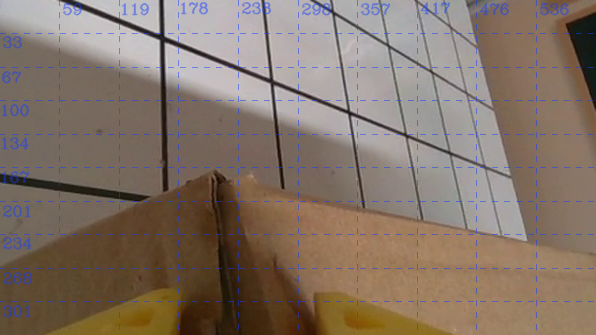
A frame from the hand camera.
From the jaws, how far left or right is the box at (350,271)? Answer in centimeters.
Around 2 centimeters right.
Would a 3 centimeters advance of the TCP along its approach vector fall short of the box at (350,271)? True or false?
false
